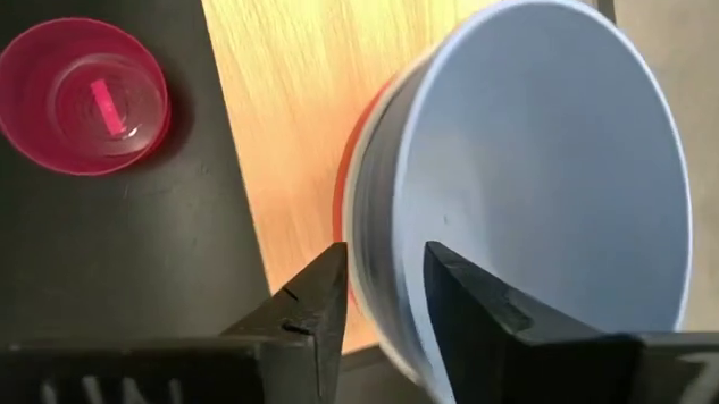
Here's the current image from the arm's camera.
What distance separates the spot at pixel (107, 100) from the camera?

320 mm.

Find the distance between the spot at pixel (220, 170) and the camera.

Close to 341 mm.

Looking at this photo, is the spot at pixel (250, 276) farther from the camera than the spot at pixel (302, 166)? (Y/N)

Y

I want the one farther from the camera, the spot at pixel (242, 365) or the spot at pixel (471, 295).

My answer is the spot at pixel (471, 295).

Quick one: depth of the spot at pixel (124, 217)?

The depth is 326 mm.

